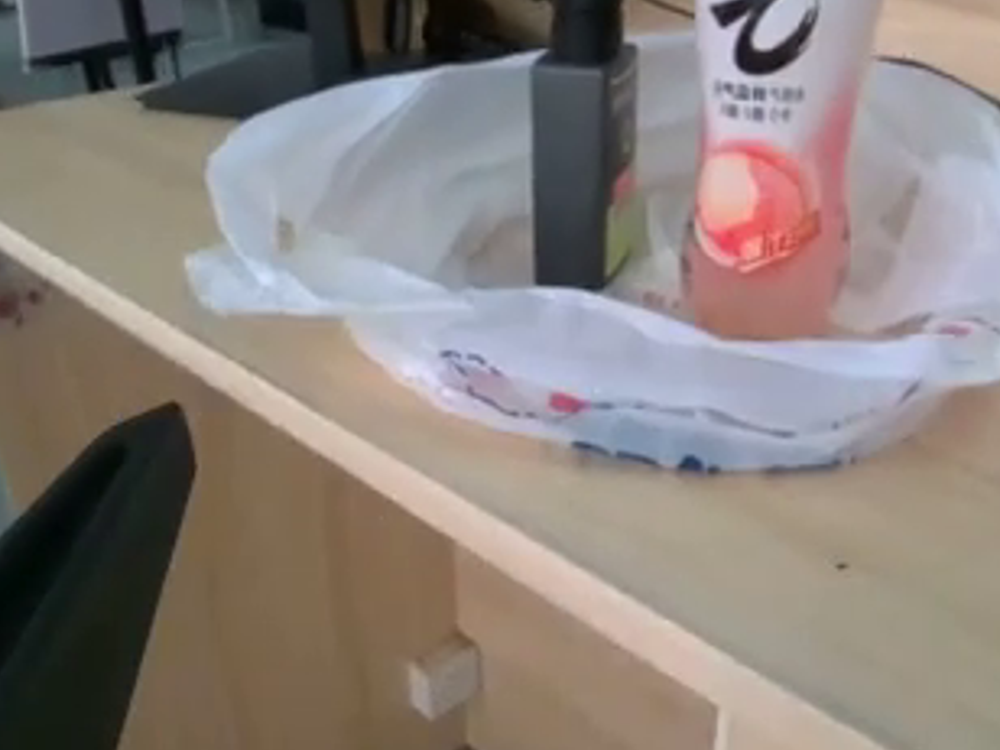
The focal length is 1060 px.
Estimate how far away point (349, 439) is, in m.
0.416
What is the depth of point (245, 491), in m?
1.127
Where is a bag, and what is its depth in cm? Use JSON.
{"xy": [926, 280], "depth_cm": 41.3}
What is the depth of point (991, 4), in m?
0.626
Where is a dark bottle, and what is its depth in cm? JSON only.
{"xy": [582, 157], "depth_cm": 47.2}
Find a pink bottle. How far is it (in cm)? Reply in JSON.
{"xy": [777, 118], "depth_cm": 39.1}
